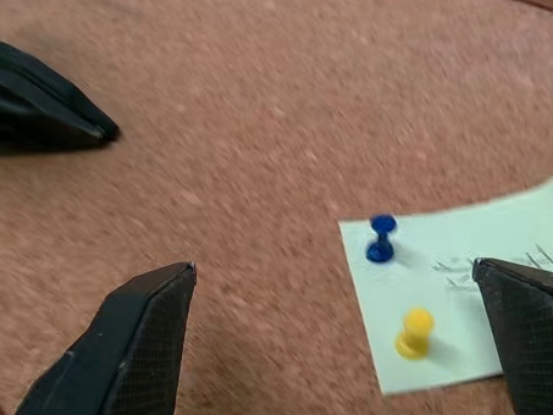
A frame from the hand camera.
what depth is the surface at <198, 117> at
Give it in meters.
0.174
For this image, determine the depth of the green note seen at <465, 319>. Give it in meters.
0.114
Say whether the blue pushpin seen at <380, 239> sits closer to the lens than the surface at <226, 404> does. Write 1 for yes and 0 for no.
0
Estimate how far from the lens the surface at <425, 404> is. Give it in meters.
0.101
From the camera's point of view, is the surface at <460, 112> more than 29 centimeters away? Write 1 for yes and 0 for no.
0
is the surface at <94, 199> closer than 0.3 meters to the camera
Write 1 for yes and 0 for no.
1
